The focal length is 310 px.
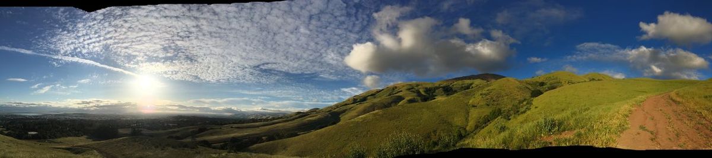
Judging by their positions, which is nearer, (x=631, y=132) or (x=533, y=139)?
(x=631, y=132)

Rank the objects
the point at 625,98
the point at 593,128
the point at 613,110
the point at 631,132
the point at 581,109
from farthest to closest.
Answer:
the point at 625,98 → the point at 581,109 → the point at 613,110 → the point at 593,128 → the point at 631,132

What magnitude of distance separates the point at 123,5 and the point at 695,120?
1794 inches

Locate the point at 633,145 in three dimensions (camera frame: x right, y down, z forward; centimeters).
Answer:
(2375, 566, 2697)

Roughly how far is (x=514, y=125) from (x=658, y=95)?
3127cm

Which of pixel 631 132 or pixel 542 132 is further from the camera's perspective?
pixel 542 132

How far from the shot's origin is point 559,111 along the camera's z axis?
243 feet

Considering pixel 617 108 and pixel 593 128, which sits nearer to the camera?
pixel 593 128

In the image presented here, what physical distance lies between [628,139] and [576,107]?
4652cm

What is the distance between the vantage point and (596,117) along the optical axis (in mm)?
39969

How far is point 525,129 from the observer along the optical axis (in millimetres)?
47500

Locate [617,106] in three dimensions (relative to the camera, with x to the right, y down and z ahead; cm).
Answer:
(3685, 388, 4431)

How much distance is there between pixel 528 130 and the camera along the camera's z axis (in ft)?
150

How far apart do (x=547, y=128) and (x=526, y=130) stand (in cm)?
535

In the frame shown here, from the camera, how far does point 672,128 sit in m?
28.8

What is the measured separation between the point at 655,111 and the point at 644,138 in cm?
1114

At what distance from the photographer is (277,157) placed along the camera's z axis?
76.9m

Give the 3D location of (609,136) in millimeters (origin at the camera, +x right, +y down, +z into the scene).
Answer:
(23956, 5408, 29750)

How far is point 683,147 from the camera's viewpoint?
2505 centimetres

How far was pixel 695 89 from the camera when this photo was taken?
45.5m

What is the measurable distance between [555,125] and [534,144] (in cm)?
672

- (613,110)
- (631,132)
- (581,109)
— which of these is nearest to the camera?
(631,132)

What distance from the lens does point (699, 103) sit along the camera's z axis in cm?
3869
